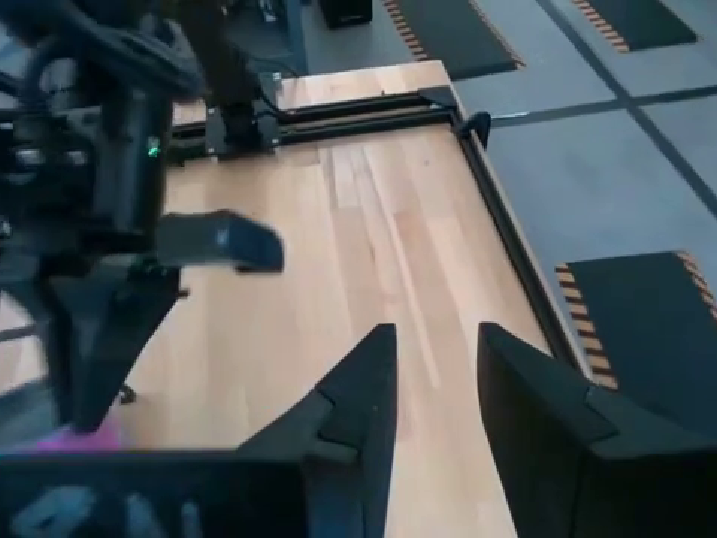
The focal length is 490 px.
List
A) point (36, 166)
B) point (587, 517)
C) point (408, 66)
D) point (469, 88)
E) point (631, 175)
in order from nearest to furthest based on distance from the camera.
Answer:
point (587, 517), point (36, 166), point (408, 66), point (631, 175), point (469, 88)

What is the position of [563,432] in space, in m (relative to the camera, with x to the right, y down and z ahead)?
(0.028, 0.023, 0.064)

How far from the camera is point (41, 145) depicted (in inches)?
7.80

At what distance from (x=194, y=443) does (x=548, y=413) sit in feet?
1.886

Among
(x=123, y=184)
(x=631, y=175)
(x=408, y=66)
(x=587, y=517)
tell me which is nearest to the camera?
(x=587, y=517)

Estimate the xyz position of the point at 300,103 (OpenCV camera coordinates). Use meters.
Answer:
(-0.106, -0.310, 0.912)

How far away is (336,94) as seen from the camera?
92.5 centimetres

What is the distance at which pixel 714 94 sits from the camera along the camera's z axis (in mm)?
2133

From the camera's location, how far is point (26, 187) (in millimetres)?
200

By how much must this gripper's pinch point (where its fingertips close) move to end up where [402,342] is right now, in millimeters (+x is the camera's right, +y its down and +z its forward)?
(39, 78, 516)

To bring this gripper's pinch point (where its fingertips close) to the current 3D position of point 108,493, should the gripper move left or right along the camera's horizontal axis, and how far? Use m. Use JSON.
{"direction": "left", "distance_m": 0.037}

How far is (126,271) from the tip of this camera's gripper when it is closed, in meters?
0.180

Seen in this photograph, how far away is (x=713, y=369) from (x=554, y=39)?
186.2 centimetres

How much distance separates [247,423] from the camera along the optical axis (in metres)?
0.579

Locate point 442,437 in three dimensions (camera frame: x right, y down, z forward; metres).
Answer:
(0.099, 0.195, 0.553)

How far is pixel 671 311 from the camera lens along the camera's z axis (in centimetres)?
150.3

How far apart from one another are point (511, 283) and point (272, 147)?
1.509ft

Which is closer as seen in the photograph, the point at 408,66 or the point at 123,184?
the point at 123,184

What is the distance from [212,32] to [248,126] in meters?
0.221

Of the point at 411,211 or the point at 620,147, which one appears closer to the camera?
the point at 411,211

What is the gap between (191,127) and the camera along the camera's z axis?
0.864m

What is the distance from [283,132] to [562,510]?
849 mm

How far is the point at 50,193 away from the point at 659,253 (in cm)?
186.5

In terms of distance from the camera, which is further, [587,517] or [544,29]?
[544,29]

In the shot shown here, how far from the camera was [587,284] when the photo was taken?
1.582 meters

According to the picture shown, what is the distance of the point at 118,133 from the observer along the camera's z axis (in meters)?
0.234

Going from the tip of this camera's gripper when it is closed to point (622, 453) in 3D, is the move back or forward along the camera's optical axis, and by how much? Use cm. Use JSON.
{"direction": "back", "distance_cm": 5.5}
